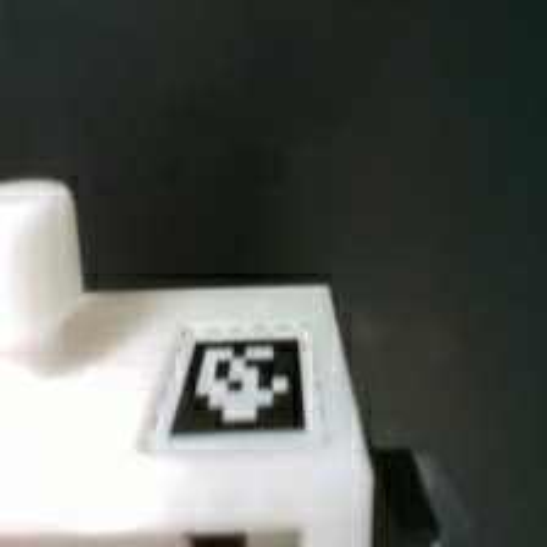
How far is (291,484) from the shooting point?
0.05 metres

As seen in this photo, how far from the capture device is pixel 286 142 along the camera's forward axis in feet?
0.42

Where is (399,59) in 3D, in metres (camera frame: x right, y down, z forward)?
(0.038, -0.037, 0.122)

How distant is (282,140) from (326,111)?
0.050 feet

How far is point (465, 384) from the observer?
0.15 meters

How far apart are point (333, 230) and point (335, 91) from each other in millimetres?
26

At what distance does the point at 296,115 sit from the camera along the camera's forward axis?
0.12 m

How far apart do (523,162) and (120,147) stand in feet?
0.44

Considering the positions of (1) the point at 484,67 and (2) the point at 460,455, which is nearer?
(1) the point at 484,67

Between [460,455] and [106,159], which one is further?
[460,455]

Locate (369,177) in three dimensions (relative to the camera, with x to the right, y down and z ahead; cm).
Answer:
(3.1, -1.7, 13.0)

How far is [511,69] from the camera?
123mm

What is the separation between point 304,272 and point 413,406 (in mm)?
53

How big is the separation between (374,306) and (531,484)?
0.08m

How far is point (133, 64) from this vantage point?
0.399 feet

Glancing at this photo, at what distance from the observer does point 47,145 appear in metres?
0.13

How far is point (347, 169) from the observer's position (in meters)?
0.13

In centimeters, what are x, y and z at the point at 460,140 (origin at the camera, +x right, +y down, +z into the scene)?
(6.0, -2.4, 12.7)

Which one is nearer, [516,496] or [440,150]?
[440,150]

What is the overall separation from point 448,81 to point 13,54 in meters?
0.14

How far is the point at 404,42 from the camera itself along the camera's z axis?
0.397ft
